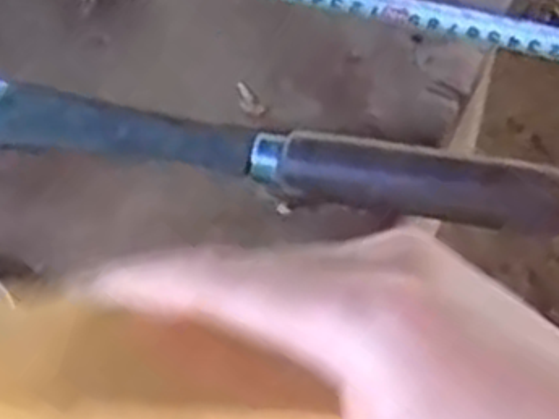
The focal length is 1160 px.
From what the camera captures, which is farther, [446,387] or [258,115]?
[258,115]

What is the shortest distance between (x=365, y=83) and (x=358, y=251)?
261 mm

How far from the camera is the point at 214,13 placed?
58.2cm

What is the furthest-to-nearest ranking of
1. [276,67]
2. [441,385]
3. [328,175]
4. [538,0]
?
1. [538,0]
2. [276,67]
3. [328,175]
4. [441,385]

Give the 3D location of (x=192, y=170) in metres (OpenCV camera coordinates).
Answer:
(-0.038, -0.017, 0.505)

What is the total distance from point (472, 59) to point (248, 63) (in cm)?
10.9

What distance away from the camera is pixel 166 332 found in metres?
0.297

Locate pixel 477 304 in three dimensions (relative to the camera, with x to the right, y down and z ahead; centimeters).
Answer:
(5.1, 2.5, 30.6)

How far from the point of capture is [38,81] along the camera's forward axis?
0.541 meters

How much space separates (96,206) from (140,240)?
28mm

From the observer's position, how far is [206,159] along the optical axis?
50.7 centimetres

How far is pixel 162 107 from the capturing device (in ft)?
1.762

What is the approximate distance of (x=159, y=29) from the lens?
57.2 cm

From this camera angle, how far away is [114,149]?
0.511 metres

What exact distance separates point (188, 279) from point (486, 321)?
7.7 centimetres

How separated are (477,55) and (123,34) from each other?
0.568ft

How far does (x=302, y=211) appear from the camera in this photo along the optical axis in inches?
19.61

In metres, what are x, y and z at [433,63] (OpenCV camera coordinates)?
(0.073, -0.070, 0.561)

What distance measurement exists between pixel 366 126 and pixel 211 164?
0.076 metres

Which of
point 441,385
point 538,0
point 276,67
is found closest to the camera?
point 441,385

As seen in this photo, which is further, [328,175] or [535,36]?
[535,36]

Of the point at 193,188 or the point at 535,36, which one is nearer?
the point at 193,188

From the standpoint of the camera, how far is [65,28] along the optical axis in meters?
0.572
